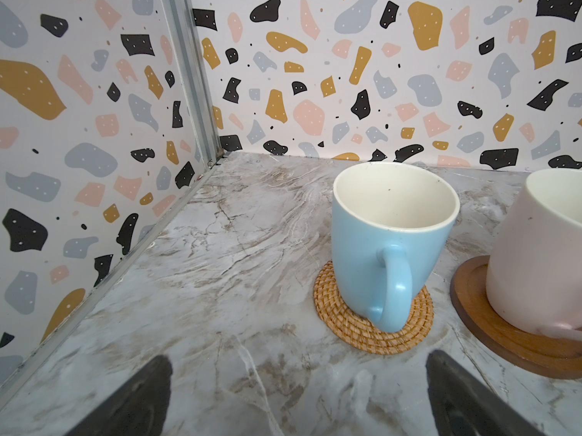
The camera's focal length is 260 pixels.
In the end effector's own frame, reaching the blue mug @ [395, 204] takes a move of 3 inches to the right, 0 inches up and 6 inches forward.
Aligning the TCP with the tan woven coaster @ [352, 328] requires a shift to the right.
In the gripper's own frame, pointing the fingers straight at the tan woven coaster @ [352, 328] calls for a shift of 2 inches to the right and 3 inches down.
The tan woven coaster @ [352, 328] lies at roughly 9 inches from the camera.
